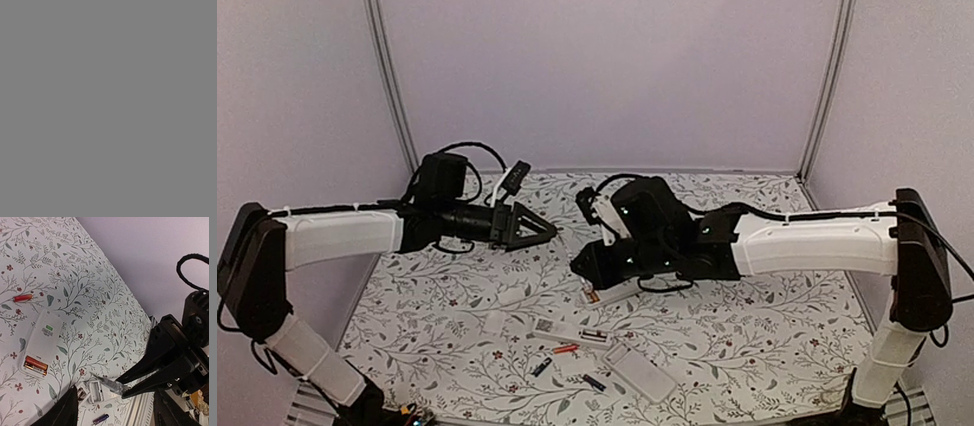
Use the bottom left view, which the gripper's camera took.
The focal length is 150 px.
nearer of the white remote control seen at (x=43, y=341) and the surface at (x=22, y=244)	the white remote control seen at (x=43, y=341)
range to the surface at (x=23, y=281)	29.5 cm
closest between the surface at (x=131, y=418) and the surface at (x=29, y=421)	the surface at (x=29, y=421)
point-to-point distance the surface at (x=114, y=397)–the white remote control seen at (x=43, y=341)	21.7 cm
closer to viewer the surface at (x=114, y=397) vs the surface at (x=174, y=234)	the surface at (x=114, y=397)
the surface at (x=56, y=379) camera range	26.7 cm
